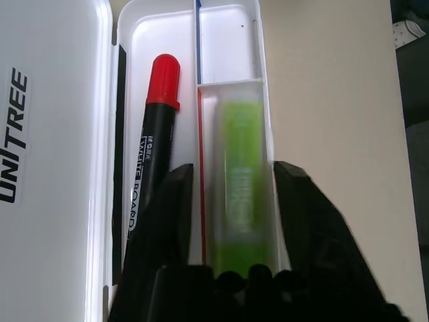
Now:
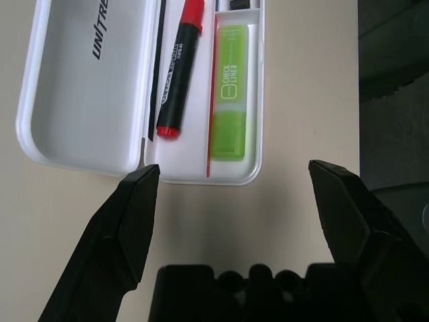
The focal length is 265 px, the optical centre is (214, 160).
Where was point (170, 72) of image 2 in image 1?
[138, 181]
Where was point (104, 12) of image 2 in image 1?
[19, 118]
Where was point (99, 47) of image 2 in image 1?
[13, 182]
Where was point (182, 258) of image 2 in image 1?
out of view
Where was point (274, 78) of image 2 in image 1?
hidden
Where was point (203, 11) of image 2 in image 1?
[179, 78]
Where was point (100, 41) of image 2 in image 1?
[13, 171]
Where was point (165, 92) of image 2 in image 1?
[133, 213]
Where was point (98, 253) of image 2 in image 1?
on the gripper
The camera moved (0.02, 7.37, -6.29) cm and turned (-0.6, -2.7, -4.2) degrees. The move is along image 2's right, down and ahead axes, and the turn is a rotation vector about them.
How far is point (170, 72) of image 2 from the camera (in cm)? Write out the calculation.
Match in image 1: (138, 181)
Lens distortion: small
Corrected for the turn = (138, 181) rotated by (0.6, 2.7, 4.2) degrees = (150, 173)
Disparity in y = 173 - 72 = 101 px
Pixels from centre = 173 - 160 = 13 px
Depth = (focal length * move down - pixels from centre * move ahead) / disparity = (265 * 7.37 - 13 * (-6.29)) / 101 = (1953.05 - (-81.77)) / 101 = 2034.82 / 101 = 20.1 cm
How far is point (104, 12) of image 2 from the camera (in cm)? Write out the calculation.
Match in image 1: (19, 118)
Lens distortion: small
Corrected for the turn = (19, 118) rotated by (0.6, 2.7, 4.2) degrees = (41, 103)
Disparity in y = 103 - 12 = 91 px
Pixels from centre = 103 - 160 = -57 px
Depth = (focal length * move down - pixels from centre * move ahead) / disparity = (265 * 7.37 - (-57) * (-6.29)) / 91 = (1953.05 - 358.53) / 91 = 1594.52 / 91 = 17.5 cm
